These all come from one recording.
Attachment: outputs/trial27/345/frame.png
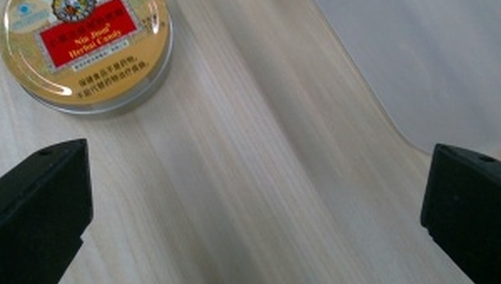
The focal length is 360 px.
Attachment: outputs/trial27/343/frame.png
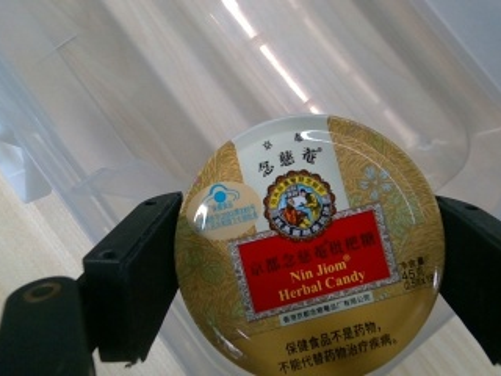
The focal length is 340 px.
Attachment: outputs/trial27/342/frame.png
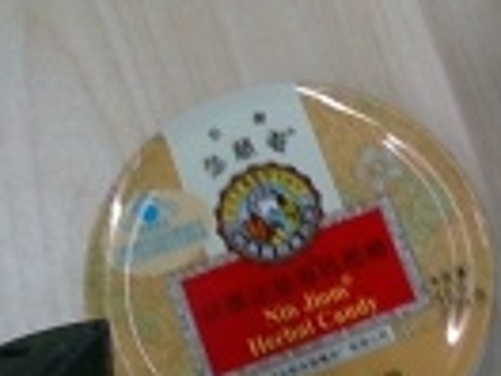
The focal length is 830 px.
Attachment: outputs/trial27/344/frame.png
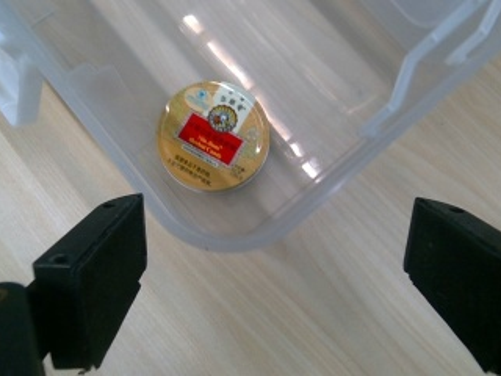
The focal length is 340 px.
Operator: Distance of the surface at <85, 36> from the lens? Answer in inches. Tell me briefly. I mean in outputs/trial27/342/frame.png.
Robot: It's 7 inches away.
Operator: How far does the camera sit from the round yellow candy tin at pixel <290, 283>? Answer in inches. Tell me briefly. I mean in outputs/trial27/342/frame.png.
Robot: It's 6 inches away.
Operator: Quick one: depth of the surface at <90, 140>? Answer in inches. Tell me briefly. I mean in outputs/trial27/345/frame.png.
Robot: It's about 6 inches away.
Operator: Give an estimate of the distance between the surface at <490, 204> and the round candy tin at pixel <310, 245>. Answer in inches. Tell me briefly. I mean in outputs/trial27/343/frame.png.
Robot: 7 inches
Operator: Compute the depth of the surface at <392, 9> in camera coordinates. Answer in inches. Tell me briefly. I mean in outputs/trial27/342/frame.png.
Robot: The depth is 7 inches.
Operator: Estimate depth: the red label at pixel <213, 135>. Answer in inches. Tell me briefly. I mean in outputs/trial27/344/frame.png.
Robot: Roughly 8 inches.
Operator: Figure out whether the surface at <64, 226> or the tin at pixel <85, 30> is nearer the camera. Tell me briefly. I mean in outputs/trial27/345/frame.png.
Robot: I'd say the surface at <64, 226>.
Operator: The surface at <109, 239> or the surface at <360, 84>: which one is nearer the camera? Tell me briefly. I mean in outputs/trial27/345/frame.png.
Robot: That would be the surface at <109, 239>.
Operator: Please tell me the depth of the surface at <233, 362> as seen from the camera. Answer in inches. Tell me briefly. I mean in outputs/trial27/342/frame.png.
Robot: It's about 5 inches away.
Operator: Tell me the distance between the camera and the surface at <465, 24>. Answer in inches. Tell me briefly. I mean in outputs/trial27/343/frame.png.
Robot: Its depth is about 8 inches.
